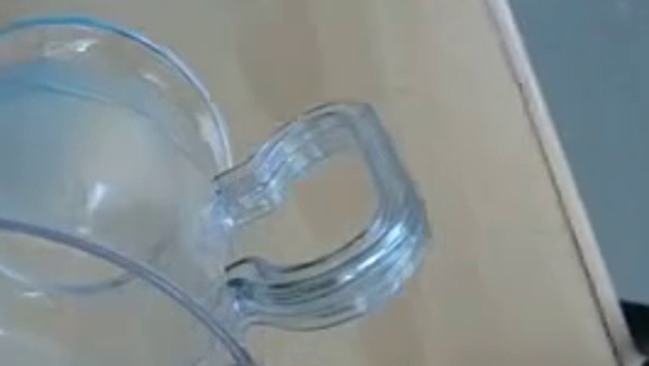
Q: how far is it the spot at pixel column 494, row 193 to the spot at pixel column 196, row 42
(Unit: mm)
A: 104
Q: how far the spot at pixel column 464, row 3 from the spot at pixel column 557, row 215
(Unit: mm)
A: 74
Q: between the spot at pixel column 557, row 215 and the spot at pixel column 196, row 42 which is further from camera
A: spot at pixel column 557, row 215
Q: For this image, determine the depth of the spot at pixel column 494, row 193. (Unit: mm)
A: 261
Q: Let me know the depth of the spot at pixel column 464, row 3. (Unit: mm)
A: 260
